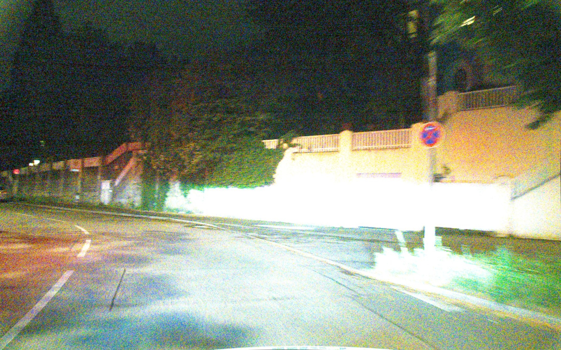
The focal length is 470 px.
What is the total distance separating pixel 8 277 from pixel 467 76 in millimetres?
23127

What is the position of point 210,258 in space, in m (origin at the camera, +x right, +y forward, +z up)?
(-1.55, 9.86, -1.73)

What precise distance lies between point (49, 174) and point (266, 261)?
39.8m

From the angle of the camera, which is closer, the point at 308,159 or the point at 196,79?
the point at 308,159

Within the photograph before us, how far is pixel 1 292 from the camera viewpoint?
6.31 metres

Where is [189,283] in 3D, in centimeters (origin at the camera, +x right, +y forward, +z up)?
(-147, 726, -163)

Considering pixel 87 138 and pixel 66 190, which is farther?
pixel 66 190

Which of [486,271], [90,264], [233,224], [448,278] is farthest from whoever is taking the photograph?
[233,224]

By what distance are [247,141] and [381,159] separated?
25.6 feet

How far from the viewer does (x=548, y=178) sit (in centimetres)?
1451

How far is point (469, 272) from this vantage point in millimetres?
6459

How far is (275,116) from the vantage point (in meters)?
24.2

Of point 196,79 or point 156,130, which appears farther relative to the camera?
point 156,130

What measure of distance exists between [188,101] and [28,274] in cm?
1855

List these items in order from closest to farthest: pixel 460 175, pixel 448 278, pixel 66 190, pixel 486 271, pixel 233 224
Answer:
pixel 486 271 → pixel 448 278 → pixel 460 175 → pixel 233 224 → pixel 66 190

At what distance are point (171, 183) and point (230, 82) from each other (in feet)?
24.4

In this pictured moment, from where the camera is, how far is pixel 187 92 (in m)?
25.4

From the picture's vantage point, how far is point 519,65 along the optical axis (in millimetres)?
6156

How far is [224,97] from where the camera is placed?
24.6 metres

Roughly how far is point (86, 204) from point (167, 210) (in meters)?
11.6

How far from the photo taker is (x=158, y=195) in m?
28.5

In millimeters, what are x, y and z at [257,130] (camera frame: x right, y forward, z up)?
(-1399, 23971, 2034)

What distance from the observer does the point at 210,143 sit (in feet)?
78.3
